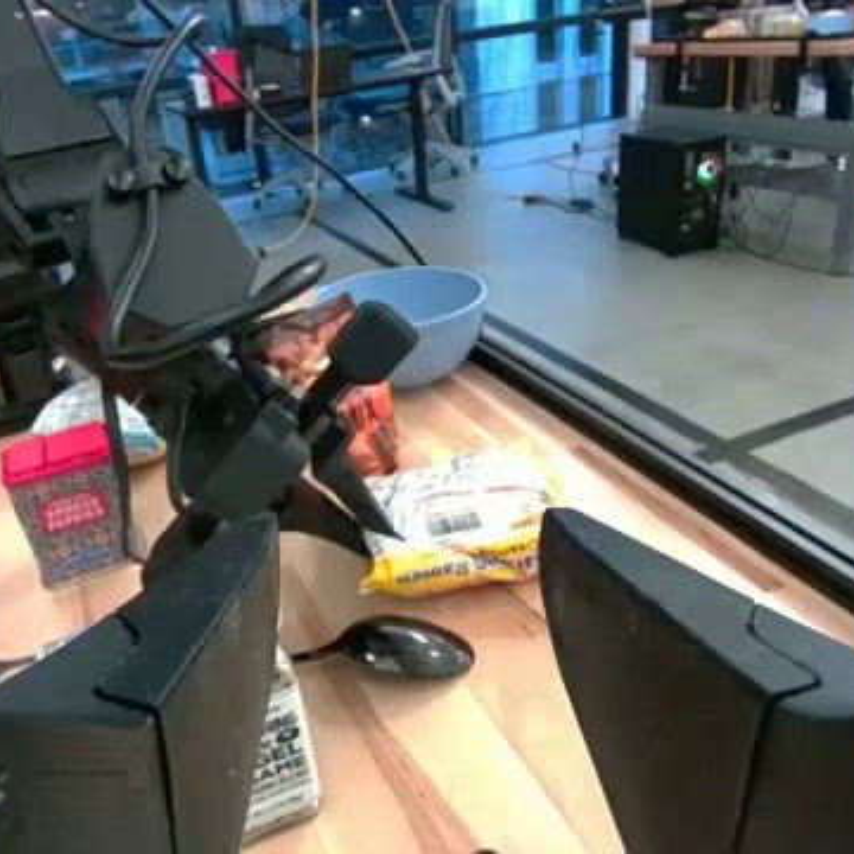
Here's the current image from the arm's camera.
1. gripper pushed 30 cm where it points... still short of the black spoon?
nope
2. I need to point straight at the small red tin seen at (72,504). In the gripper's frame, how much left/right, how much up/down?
left by 17.5 cm, down by 14.9 cm
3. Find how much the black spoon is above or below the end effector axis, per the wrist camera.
down by 17.5 cm
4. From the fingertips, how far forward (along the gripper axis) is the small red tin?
31.0 cm
